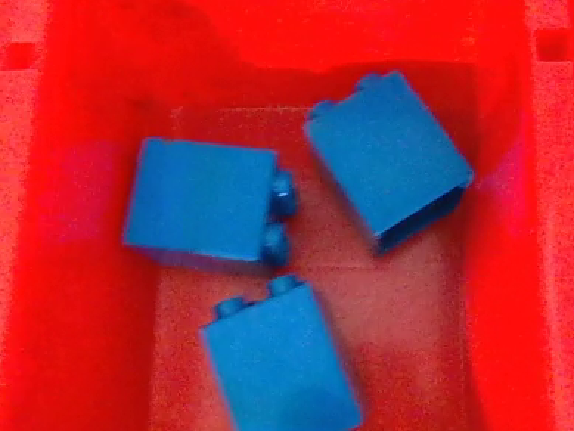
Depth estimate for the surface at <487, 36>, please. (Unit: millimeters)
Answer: 142 mm
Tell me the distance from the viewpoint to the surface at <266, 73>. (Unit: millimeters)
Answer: 177 mm
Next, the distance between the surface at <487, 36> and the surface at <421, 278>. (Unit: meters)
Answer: 0.074 m
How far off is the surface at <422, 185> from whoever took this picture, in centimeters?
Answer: 15.5 cm
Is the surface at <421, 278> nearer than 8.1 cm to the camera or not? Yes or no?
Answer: no
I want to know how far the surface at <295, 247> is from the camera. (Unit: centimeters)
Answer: 18.7 cm
